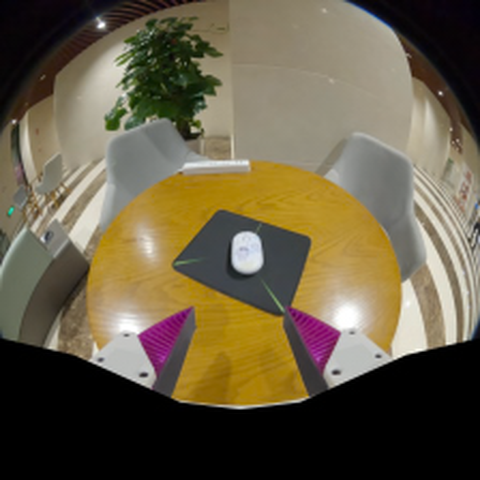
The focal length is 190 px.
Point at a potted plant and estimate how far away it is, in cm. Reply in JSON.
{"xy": [181, 84], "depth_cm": 93.3}
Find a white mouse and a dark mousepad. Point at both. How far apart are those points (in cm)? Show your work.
White mouse: at (247, 253), depth ~ 35.3 cm
Dark mousepad: at (206, 260), depth ~ 37.8 cm
Difference across the image ~ 8.3 cm
Depth difference = 37.8 - 35.3 = 2.5 cm
Distance = sqrt(difference across the image**2 + depth difference**2) = sqrt(8.3**2 + 2.5**2) = 8.7 cm
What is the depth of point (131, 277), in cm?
35.1
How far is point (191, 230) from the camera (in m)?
0.441
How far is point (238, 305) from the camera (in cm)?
31.5
